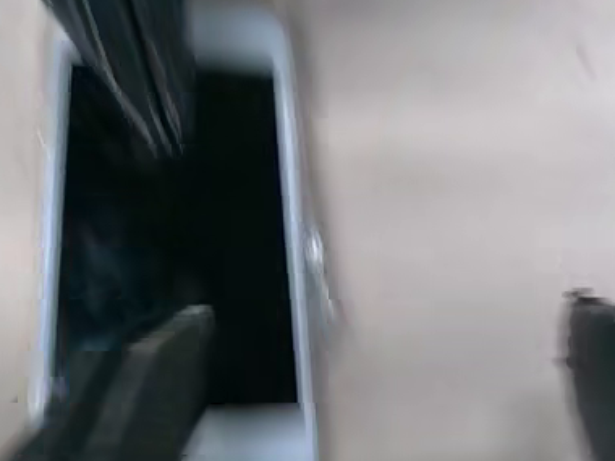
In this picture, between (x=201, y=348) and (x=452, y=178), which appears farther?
(x=452, y=178)

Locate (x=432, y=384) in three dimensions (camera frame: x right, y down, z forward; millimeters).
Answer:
(29, 35, 144)

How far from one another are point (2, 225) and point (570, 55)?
155 mm

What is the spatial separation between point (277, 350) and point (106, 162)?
5.6 cm

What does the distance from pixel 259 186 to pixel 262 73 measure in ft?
0.097

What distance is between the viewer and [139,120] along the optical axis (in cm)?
13.9

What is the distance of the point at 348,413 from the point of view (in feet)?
0.453

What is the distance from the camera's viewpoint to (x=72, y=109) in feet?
0.473

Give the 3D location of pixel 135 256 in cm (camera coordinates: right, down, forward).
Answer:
(-3.7, 0.6, 13.7)

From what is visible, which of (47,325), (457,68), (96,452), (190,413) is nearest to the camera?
(96,452)

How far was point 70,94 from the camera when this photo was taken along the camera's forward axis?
0.476ft

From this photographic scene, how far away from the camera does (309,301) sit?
0.145m

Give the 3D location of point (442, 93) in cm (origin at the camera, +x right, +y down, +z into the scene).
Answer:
(3.6, -3.6, 17.0)

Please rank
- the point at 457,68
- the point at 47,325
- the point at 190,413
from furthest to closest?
the point at 457,68 > the point at 47,325 > the point at 190,413

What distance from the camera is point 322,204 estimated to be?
0.504 feet

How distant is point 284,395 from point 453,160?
0.074 metres

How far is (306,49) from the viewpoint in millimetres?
165

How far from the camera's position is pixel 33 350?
0.423 ft

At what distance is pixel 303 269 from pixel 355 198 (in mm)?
23

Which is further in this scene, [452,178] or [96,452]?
[452,178]

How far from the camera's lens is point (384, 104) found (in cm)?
16.6

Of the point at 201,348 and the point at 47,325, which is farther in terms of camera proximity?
the point at 47,325
